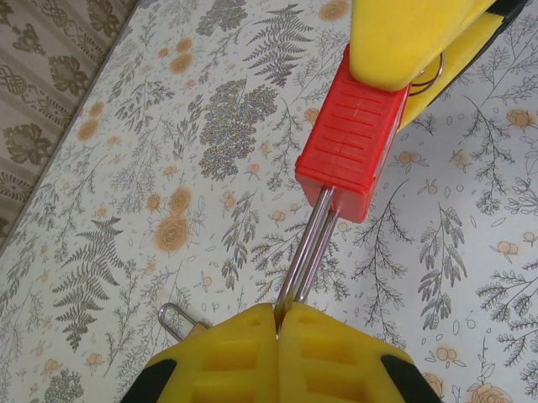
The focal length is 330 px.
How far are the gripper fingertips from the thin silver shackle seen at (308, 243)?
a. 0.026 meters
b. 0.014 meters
a.
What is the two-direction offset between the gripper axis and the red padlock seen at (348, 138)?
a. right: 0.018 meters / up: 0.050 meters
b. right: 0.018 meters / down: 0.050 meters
a.
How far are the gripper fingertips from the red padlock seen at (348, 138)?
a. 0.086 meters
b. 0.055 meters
b.
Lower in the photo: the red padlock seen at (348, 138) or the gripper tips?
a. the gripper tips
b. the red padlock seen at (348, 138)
a.
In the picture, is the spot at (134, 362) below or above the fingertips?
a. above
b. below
b.
